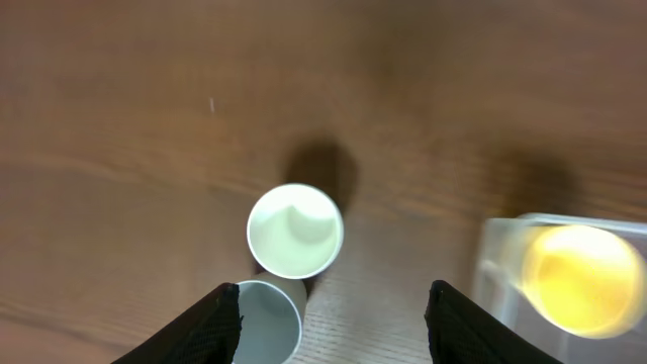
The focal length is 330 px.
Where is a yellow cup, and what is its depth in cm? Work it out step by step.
Pixel: (582, 266)
Opposite edges: (583, 225), (583, 336)
Span in pixels = 336 - 225 = 111 px
True span ≈ 7.8 cm
Depth = focal length × true span / span in pixels = 330 × 7.8 / 111 = 23.2 cm
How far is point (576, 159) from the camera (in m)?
0.306
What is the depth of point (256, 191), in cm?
33.8
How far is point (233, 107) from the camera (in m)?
0.338
